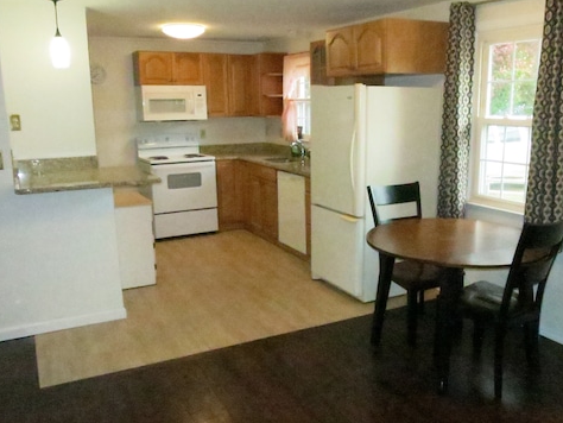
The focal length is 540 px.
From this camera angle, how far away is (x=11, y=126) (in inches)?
154

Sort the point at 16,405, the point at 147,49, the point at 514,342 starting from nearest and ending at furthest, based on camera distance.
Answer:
the point at 16,405
the point at 514,342
the point at 147,49

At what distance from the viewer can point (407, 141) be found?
158 inches

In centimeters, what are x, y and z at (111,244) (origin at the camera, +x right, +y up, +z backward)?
(-122, -23, -392)

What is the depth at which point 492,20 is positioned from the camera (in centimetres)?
363

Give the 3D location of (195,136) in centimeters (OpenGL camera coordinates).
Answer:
(-107, 95, -678)

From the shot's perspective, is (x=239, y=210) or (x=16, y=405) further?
(x=239, y=210)

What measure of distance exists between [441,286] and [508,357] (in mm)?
852

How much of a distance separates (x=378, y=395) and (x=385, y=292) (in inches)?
27.9

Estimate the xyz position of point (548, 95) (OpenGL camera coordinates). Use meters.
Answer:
(1.58, 0.68, -3.09)

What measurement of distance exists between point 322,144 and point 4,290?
2491mm

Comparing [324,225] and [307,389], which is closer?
[307,389]

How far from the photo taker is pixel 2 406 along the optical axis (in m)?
2.88

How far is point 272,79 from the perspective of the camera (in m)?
6.56

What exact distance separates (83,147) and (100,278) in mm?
1003

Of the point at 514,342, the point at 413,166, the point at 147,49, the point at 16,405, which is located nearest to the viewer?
the point at 16,405

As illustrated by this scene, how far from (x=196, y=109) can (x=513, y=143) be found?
12.5 ft

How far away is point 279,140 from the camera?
270 inches

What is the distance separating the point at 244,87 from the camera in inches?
263

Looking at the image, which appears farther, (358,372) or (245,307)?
(245,307)

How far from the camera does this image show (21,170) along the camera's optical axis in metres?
3.99

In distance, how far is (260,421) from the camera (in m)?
2.66

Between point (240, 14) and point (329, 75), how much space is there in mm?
910
